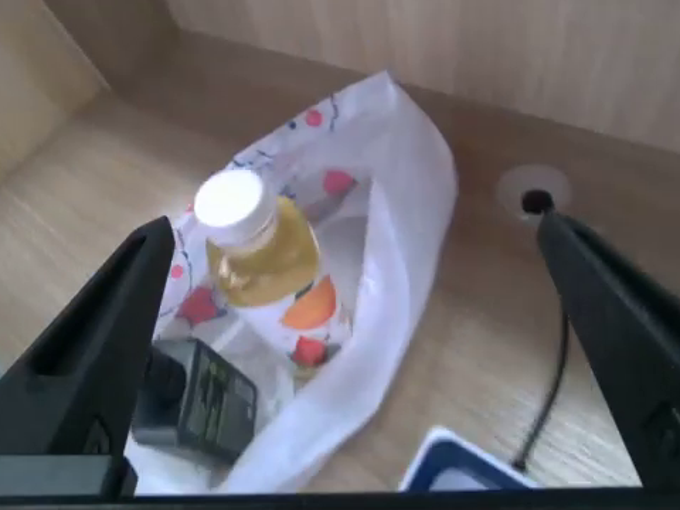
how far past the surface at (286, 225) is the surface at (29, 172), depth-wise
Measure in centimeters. 32.4 centimetres
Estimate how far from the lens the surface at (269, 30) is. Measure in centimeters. 53.5 centimetres
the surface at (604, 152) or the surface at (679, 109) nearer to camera the surface at (679, 109)
